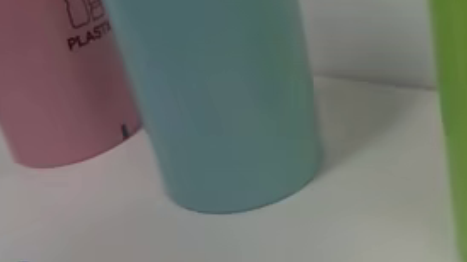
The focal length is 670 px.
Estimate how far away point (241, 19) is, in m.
0.464
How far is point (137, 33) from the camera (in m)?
0.477
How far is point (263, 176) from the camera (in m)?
0.528
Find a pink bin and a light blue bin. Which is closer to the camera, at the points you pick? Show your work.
Pink bin: pixel (40, 50), depth ≈ 61.6 cm
Light blue bin: pixel (219, 63), depth ≈ 47.5 cm
Depths: 47.5 < 61.6
Closer to the camera: light blue bin
